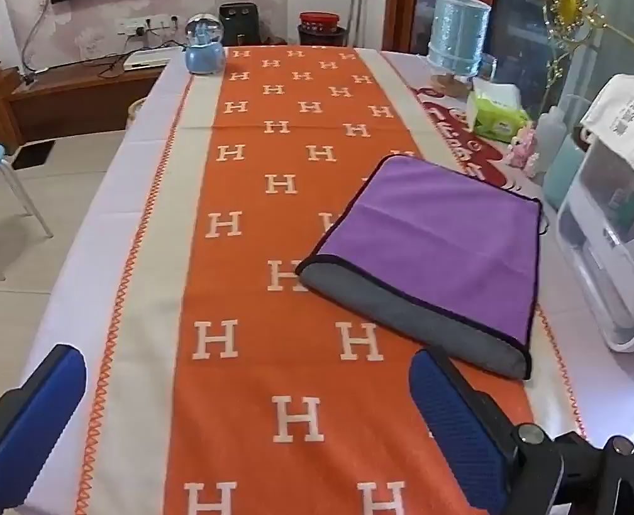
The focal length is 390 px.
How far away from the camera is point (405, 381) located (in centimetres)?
37.6

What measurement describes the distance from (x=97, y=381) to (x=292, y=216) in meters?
0.323

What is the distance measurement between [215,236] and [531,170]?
0.581 m

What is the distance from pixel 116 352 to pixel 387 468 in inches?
11.61

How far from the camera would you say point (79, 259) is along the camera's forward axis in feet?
1.422

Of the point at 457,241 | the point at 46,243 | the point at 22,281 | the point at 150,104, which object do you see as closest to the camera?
the point at 457,241

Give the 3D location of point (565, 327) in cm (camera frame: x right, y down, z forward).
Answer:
(33.9, 9.4, 43.6)

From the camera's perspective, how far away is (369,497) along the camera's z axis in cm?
29.3

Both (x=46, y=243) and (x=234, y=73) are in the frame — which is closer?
(x=234, y=73)

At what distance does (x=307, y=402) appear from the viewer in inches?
13.81

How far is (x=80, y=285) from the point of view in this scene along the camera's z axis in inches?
16.08

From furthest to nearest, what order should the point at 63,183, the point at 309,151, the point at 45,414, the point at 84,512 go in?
the point at 63,183, the point at 309,151, the point at 84,512, the point at 45,414

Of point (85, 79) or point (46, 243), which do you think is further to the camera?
point (85, 79)

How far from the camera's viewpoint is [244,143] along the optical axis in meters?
0.639

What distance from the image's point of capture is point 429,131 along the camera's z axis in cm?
72.8

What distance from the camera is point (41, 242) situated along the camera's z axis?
1.407 m

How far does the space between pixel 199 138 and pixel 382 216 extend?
0.352m

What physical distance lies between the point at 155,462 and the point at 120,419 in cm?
5.7

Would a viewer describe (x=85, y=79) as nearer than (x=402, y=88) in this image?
No

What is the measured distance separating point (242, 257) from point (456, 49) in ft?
2.340

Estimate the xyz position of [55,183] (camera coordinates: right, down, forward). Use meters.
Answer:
(-1.361, -0.384, 1.670)

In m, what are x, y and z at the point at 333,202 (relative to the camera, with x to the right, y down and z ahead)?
(0.025, -0.077, 0.549)

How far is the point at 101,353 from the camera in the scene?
0.354 meters
